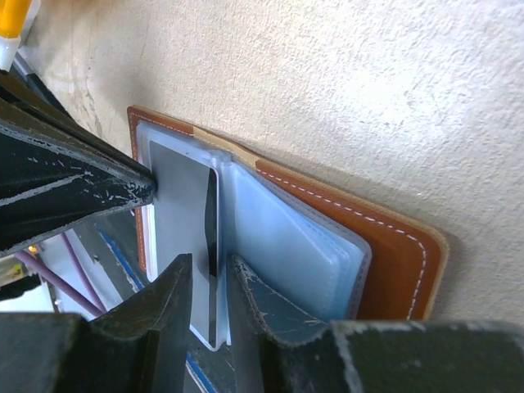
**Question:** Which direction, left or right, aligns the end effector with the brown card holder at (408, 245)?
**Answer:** right

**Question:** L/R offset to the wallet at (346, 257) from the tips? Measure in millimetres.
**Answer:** right 37

